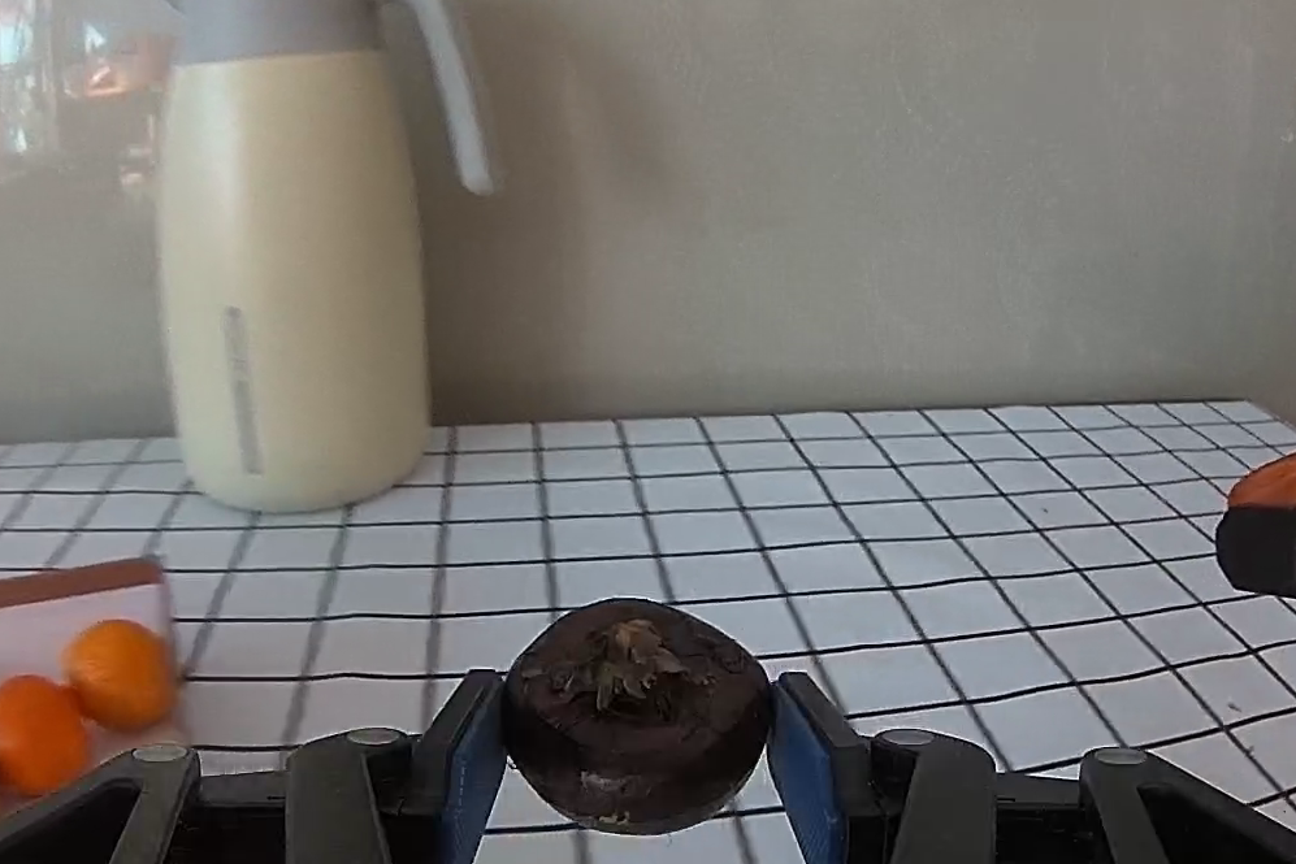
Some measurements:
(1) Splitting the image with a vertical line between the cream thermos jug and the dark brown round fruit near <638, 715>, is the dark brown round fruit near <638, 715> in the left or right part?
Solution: right
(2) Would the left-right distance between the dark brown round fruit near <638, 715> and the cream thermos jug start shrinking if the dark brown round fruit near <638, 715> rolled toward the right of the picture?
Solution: no
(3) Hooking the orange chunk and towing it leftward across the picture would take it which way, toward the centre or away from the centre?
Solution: toward the centre
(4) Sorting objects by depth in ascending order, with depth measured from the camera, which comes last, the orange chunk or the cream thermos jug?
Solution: the cream thermos jug
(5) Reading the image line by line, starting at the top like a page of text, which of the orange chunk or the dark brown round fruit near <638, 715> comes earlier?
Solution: the orange chunk
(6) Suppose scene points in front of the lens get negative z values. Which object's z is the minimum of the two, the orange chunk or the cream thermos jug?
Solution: the cream thermos jug
